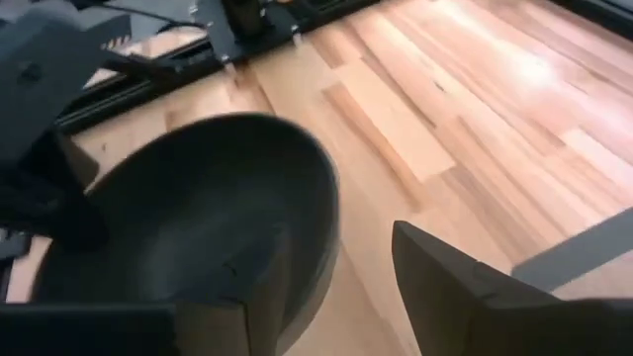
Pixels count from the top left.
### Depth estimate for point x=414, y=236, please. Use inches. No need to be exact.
~4 in

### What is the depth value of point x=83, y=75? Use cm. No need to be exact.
~16 cm

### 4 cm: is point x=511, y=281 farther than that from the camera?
Yes

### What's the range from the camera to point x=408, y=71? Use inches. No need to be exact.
~15 in

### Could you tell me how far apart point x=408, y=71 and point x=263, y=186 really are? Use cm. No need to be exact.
~27 cm

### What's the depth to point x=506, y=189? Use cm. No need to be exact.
~28 cm

